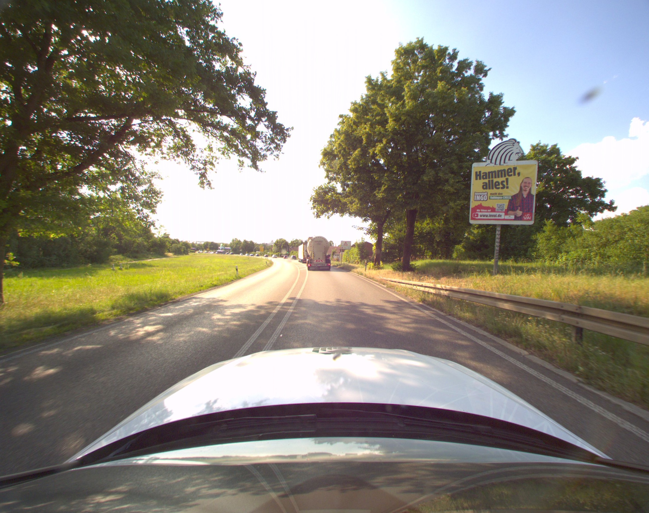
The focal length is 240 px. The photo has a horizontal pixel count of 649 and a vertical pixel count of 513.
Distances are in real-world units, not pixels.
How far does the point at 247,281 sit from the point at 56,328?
34.3 ft

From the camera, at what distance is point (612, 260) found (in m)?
16.8

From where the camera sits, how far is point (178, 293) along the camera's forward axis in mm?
10897

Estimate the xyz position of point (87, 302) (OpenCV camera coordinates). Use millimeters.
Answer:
(-8823, 1721, 8883)

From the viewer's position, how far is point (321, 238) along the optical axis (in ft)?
86.6

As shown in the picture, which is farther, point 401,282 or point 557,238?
point 557,238

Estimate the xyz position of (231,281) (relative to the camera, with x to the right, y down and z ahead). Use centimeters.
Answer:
(-662, 178, 1649)

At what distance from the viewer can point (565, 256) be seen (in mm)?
19461

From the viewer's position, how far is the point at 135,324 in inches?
227

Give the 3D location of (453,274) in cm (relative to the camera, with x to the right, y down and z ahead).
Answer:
(610, 93, 1190)

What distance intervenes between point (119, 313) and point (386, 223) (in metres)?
18.2

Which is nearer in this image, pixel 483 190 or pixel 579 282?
pixel 579 282

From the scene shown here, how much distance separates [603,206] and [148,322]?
45.6m

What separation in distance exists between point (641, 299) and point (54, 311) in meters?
13.9

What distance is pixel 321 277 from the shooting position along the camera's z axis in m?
17.6

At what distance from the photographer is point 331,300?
8.45m

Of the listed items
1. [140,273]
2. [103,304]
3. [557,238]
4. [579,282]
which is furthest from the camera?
[140,273]

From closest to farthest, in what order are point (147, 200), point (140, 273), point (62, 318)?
point (62, 318) → point (147, 200) → point (140, 273)

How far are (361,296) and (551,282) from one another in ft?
18.0

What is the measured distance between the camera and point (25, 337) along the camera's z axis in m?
4.88

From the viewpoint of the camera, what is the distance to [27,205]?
6.99 m

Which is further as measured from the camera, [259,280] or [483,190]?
[259,280]

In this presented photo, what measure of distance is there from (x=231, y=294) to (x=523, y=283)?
34.5 ft
